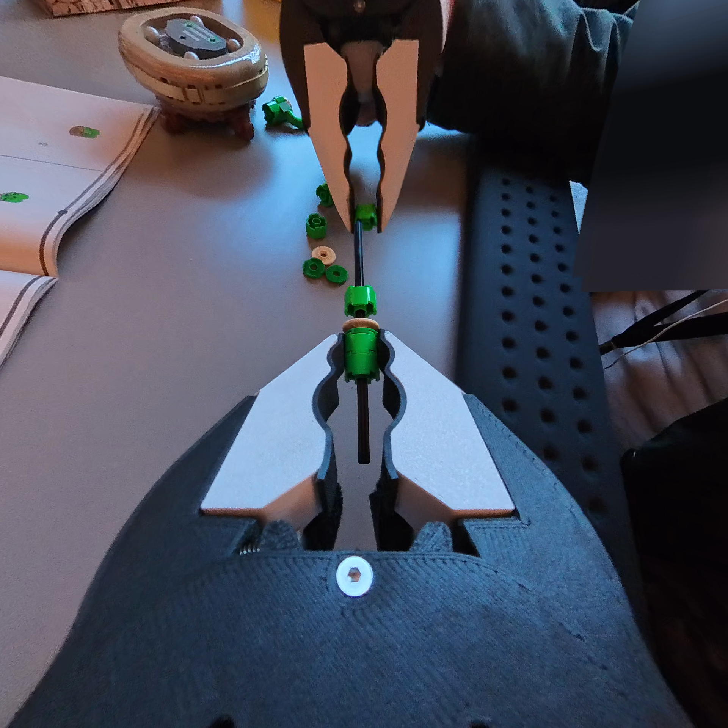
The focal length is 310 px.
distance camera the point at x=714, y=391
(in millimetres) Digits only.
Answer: 212
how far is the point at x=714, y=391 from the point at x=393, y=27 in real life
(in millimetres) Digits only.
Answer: 315
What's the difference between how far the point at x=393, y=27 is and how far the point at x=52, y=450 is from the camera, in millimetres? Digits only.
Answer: 32
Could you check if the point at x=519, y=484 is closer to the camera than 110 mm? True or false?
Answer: true
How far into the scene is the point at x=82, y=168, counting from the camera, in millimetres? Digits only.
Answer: 221
